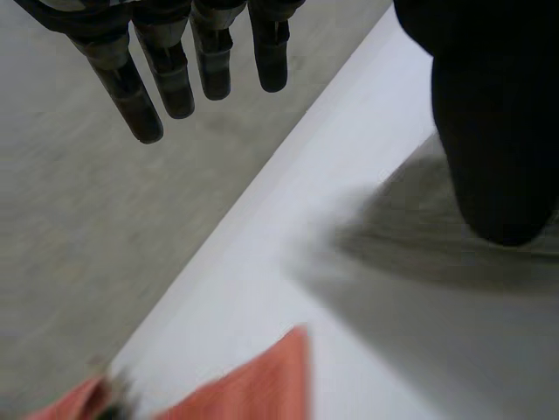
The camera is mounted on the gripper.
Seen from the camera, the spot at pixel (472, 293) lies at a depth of 13.1 centimetres.
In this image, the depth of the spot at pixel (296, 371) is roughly 17.3 centimetres.
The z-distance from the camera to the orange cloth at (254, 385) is 18.9 centimetres.
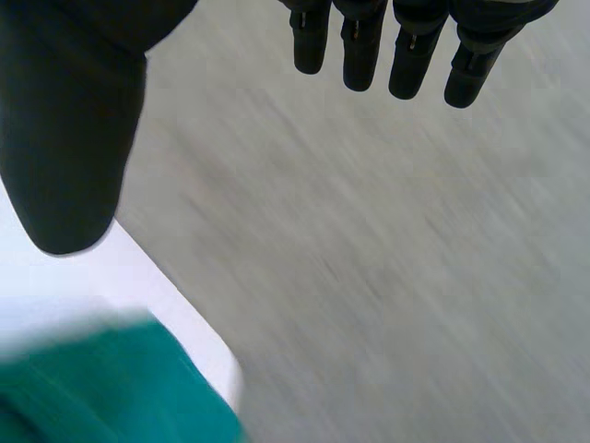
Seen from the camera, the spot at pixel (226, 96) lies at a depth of 55.1 centimetres.
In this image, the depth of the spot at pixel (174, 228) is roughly 57.1 centimetres.
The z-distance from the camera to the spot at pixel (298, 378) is 61.2 centimetres.
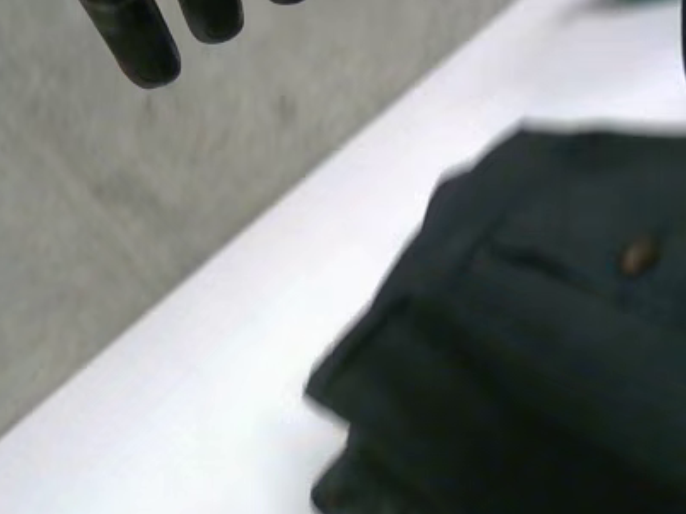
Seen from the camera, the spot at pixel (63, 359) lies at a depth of 64.1 centimetres.
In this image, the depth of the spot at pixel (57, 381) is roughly 63.9 centimetres.
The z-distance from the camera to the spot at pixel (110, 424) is 51.3 centimetres.
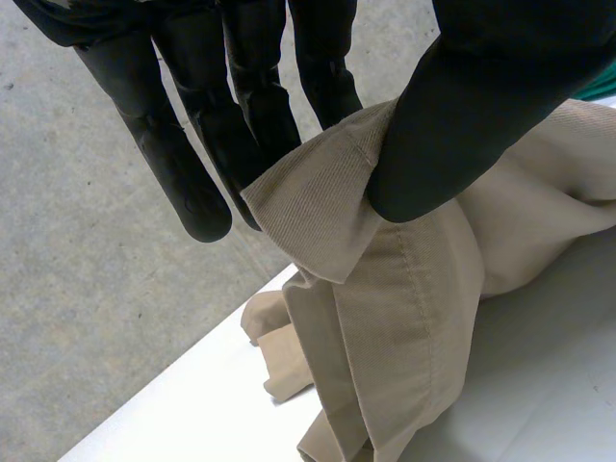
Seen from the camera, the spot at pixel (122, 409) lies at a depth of 59.7 centimetres.
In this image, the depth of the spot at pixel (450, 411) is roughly 24.2 centimetres.
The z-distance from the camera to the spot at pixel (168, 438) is 42.0 centimetres.
